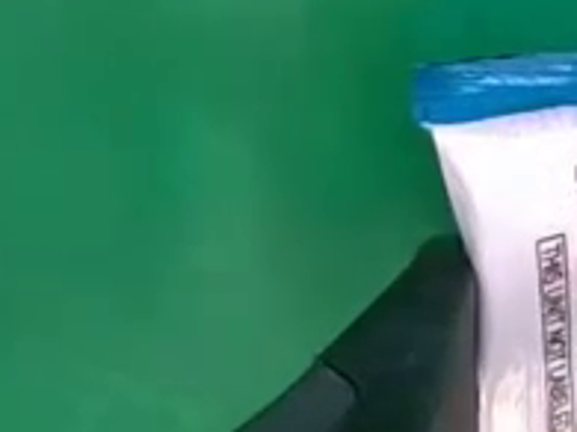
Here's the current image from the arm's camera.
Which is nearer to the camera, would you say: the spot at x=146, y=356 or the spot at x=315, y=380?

The spot at x=315, y=380.

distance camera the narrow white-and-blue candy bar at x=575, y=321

Estimated at 0.095 metres.

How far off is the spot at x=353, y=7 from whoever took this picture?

Maybe 0.102 metres.

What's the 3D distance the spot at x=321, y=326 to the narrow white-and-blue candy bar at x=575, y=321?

About 0.034 metres.

